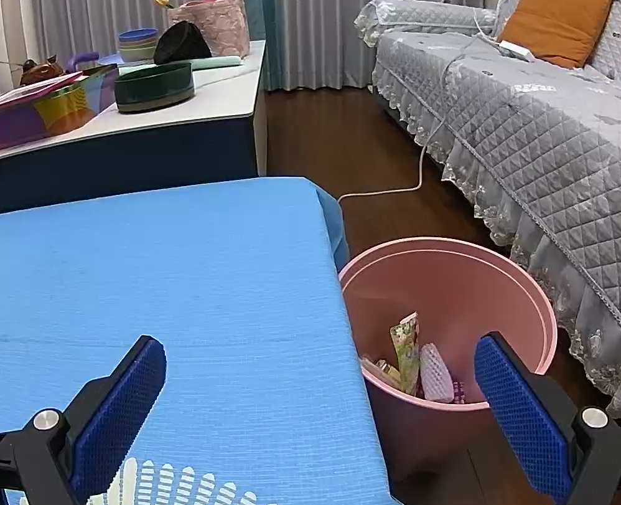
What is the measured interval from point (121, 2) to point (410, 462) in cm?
252.4

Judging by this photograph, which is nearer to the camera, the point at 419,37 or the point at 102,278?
the point at 102,278

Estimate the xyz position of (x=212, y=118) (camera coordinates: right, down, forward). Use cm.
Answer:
(-13.5, -18.2, 49.0)

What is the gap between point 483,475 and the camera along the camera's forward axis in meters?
0.439

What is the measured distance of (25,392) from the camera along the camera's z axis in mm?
251

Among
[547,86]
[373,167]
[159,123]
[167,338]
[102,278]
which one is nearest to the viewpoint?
[167,338]

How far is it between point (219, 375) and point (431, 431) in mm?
193

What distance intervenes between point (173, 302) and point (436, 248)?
0.320 meters

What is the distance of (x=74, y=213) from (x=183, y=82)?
0.893ft

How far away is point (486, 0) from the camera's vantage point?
6.034 feet

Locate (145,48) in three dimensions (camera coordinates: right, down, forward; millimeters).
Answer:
(-451, -547, 861)

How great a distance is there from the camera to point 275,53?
2.060m

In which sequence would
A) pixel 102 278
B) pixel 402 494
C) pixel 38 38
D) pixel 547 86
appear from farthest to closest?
1. pixel 38 38
2. pixel 547 86
3. pixel 402 494
4. pixel 102 278

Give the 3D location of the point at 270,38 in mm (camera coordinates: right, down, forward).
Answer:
(-240, -1261, 2001)

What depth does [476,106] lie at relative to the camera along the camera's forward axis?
815 mm

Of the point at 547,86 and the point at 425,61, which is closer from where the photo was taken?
the point at 547,86

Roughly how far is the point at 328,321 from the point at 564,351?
567 millimetres

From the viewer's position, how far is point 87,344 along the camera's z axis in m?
0.302

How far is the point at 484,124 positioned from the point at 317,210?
0.567 meters

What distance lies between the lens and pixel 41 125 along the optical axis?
19.04 inches

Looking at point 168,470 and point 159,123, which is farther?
point 159,123

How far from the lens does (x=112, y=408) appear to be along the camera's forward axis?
78 mm

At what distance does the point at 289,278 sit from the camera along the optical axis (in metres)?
0.371
